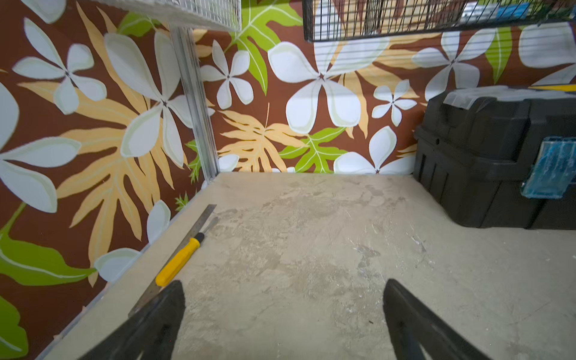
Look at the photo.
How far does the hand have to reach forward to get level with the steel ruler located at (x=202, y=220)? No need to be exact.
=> 0.25 metres.
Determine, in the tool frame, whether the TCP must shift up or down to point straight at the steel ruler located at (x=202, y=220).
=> Down.
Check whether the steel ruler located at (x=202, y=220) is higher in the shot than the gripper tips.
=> Yes.
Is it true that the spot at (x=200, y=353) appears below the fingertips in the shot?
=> Yes.
